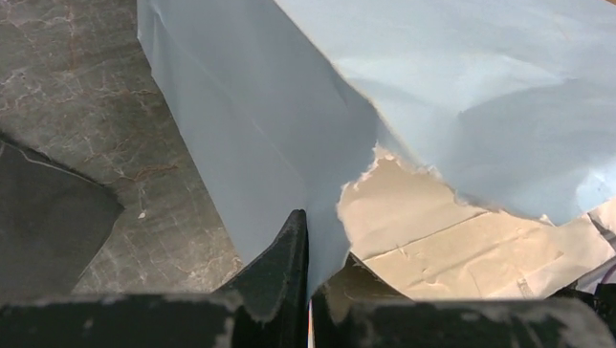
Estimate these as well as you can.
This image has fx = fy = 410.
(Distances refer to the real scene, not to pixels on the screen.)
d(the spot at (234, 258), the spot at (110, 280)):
9.0 cm.
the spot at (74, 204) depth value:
24.9 cm.
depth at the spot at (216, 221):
32.0 cm.
